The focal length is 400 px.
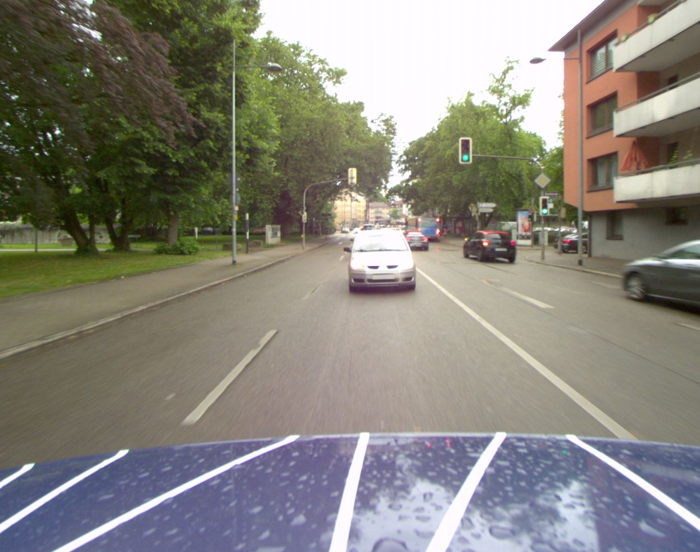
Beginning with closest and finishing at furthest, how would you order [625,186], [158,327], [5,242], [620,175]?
[158,327]
[625,186]
[620,175]
[5,242]

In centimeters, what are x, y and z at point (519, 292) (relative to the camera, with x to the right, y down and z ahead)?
(439, 40, 1031)

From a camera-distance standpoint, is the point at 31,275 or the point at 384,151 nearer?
the point at 31,275

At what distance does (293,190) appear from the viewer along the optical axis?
42080 mm

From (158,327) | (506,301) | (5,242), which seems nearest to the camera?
(158,327)

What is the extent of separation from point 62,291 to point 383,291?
817 cm

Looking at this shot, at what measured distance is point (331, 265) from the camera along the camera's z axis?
19.2 metres

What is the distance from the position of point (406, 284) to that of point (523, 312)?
3126 millimetres

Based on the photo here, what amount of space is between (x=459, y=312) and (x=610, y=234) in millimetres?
15582

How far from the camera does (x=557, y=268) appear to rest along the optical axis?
1733 cm

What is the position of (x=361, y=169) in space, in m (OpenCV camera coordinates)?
(1.22, -10.29, 37.78)

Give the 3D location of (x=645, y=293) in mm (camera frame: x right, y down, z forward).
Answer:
(6118, 350, 8163)

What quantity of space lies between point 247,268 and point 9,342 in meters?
11.3

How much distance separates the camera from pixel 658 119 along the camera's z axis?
13.6 meters

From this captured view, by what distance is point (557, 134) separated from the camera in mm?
36854

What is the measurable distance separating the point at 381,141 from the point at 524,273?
1010 inches

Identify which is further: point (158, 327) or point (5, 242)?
point (5, 242)

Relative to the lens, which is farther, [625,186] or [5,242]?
[5,242]

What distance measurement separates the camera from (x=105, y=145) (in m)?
16.8

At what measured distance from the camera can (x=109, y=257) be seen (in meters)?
21.1

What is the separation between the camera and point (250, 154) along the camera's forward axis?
2152cm

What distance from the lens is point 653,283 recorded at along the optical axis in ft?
26.2

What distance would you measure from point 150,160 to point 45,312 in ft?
47.0
